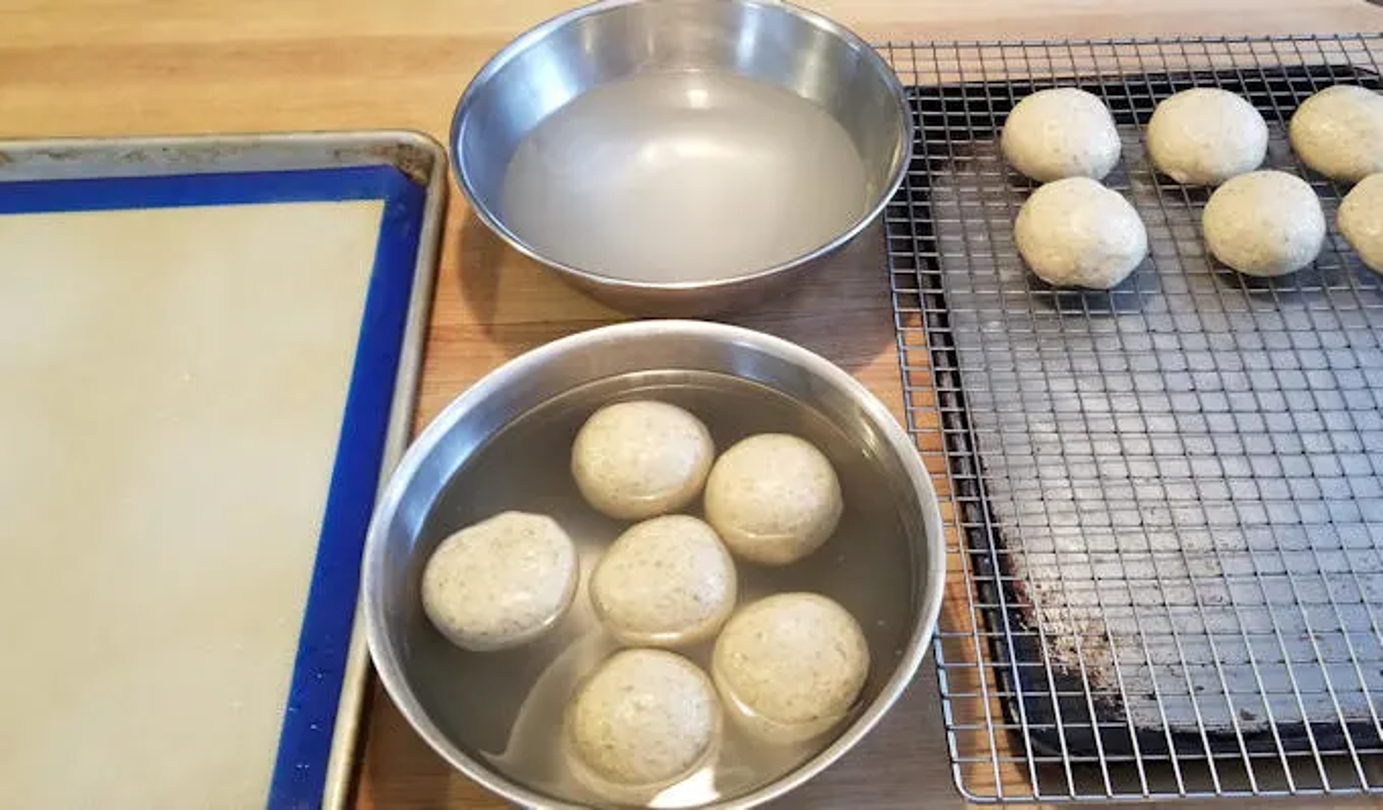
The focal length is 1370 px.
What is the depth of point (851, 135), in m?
0.857
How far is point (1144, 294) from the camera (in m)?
0.795
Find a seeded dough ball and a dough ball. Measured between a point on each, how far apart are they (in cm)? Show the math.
Seeded dough ball: pixel (790, 666), depth ≈ 60.5 cm
Dough ball: pixel (641, 725), depth ≈ 58.9 cm
Offset across the image ≈ 6.9 cm
Depth offset = 60.5 − 58.9 = 1.6 cm
Straight-line distance = √(offset across the image² + depth offset²) = √(6.9² + 1.6²) = 7.1 cm
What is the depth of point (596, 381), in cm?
71.5
